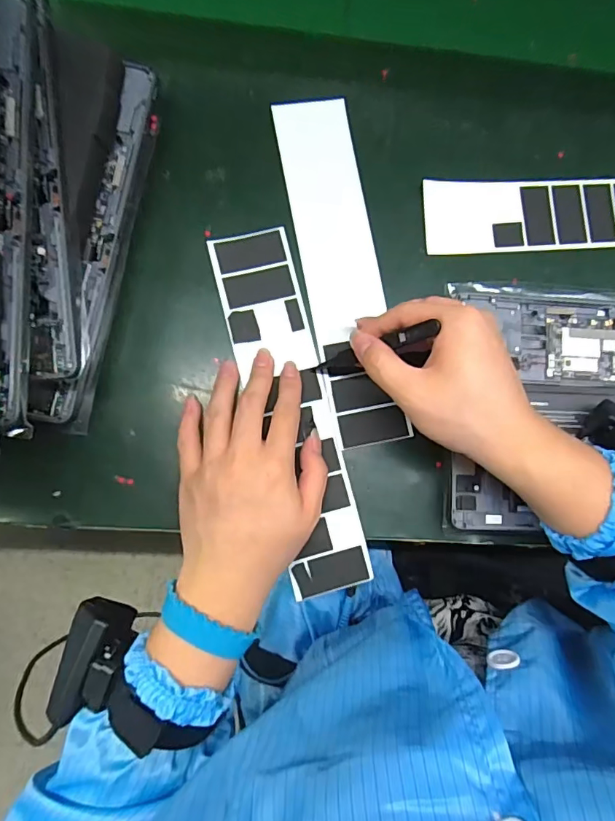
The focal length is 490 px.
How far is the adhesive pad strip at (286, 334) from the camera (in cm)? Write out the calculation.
Opposite edges: (247, 234), (337, 590)
True size ≈ 26.9 cm
Size in the image = √((337 − 247)² + (590 − 234)²) = 367 px
Depth = focal length × true size / size in the image = 490 × 26.9 / 367 = 35.9 cm
